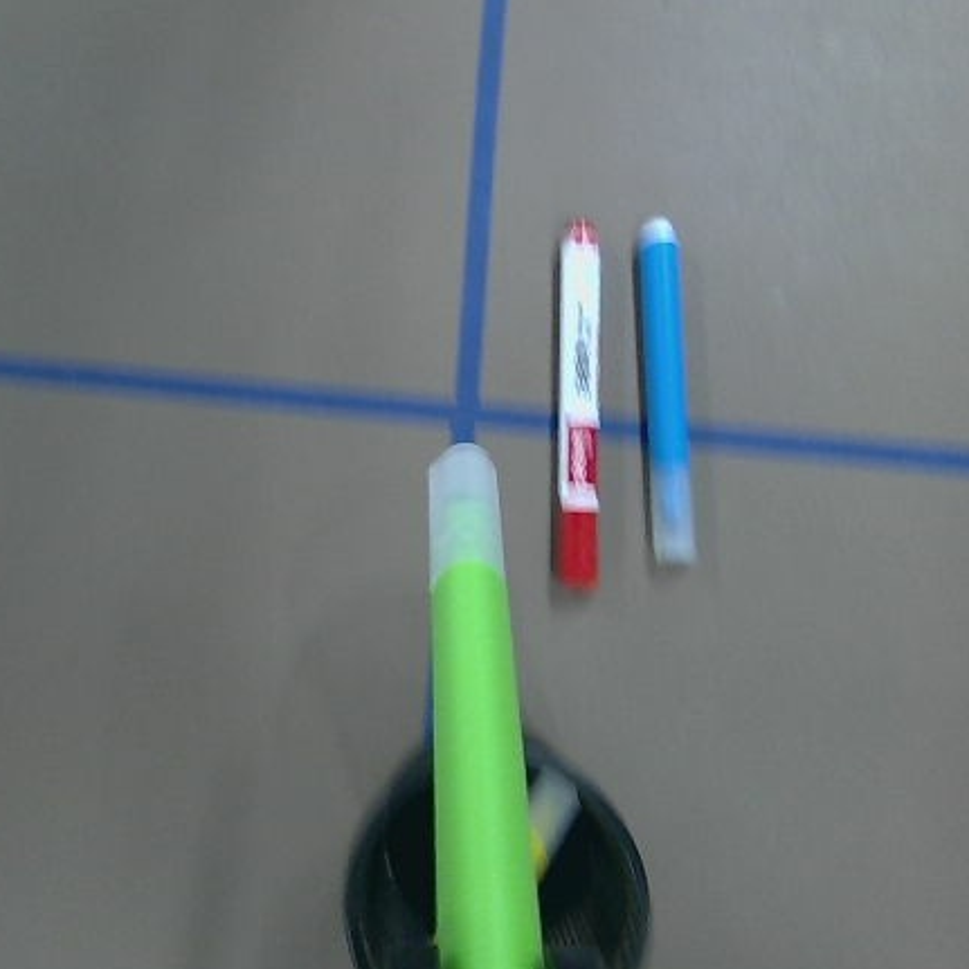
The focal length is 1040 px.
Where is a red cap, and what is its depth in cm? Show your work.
Pixel: (574, 524)
Edges: (576, 511), (576, 587)
Size in pixels = 587 - 511 = 76 px
Physical size ≈ 3.0 cm
Depth = focal length × physical size / size in pixels = 1040 × 3.0 / 76 = 41.1 cm
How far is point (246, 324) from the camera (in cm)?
44.0
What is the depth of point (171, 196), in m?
0.450
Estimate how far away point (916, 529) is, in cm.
41.3
